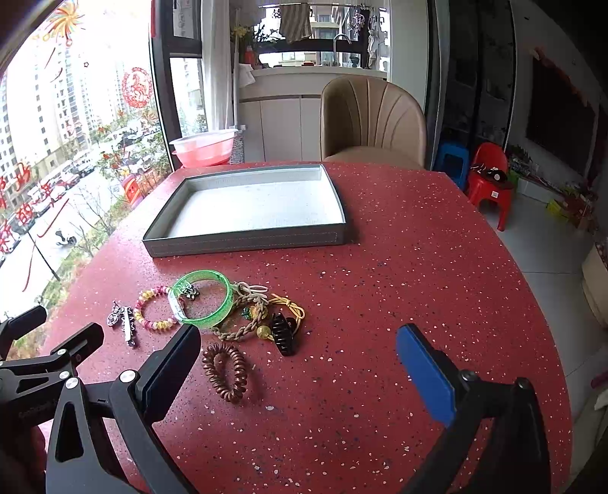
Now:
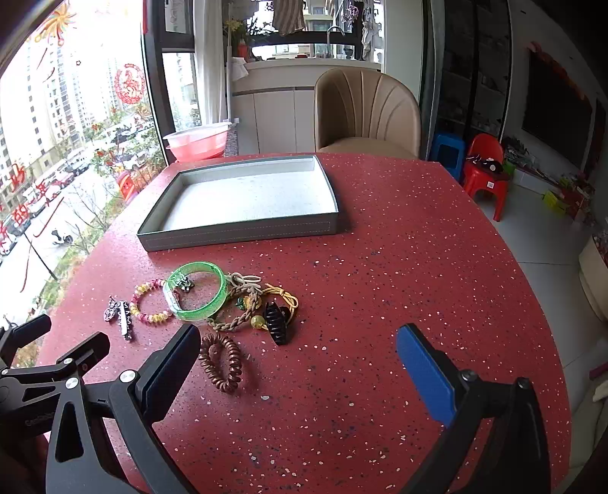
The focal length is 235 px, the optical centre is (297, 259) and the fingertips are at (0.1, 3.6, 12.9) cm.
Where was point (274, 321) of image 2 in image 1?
[280, 332]
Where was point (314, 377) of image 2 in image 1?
[319, 388]
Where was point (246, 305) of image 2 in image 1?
[252, 315]
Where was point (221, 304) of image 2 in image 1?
[226, 314]
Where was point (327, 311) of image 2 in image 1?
[333, 322]
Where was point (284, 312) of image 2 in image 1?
[290, 323]
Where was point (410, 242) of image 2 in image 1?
[416, 253]
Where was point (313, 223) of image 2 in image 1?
[320, 233]
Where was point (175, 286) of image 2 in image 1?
[180, 293]
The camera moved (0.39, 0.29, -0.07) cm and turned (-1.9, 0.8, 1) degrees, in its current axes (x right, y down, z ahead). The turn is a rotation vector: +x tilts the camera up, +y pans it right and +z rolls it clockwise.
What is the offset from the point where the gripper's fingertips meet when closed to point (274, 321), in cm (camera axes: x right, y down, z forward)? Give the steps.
In image 1: (280, 332)
Lens distortion: small
Corrected for the turn = (280, 332) rotated by (1.9, -0.8, -1) degrees = (278, 324)
Parallax in x = 278 − 274 = 4 px, too small to triangulate
Depth by eye ≈ 20.7 cm
Right of the camera ≈ -2.1 cm
Down from the camera ≈ 5.6 cm
From the fingertips = (right, down, depth) − fingertips = (-2.1, 5.6, 20.7) − (0.1, 3.6, 12.9) = (-2.2, 2.0, 7.8) cm
If I closed now, would that point be between the fingertips? no
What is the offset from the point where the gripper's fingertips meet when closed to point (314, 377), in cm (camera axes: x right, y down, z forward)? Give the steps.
In image 1: (319, 388)
Lens distortion: too large to triangulate
Depth by eye ≈ 18.8 cm
Right of the camera ≈ 1.4 cm
Down from the camera ≈ 10.4 cm
From the fingertips = (right, down, depth) − fingertips = (1.4, 10.4, 18.8) − (0.1, 3.6, 12.9) = (1.3, 6.8, 5.9) cm
If I closed now, would that point be between the fingertips? no
